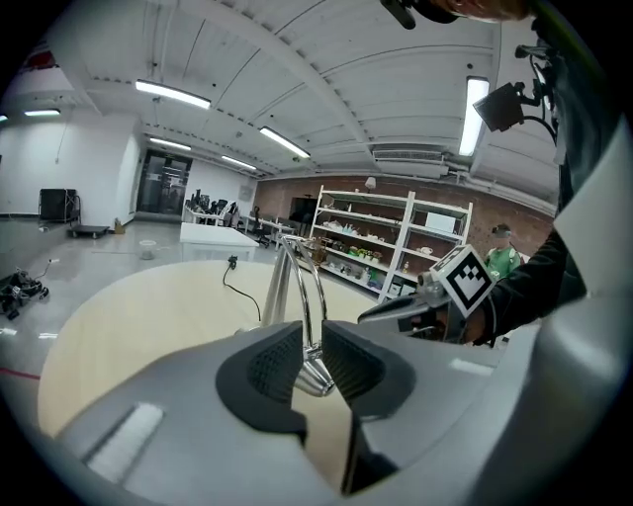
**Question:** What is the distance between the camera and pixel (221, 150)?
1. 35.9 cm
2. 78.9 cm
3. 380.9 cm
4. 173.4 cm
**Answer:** 3

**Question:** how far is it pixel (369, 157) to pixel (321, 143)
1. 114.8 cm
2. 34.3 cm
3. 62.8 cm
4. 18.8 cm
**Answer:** 1

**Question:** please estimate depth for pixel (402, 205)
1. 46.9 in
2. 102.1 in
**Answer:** 2

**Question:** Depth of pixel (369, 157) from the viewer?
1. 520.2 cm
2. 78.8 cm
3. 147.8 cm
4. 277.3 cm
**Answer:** 4

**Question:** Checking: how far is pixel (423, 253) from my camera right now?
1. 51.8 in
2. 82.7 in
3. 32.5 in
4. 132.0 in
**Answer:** 2

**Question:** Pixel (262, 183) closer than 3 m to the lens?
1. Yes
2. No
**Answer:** 2

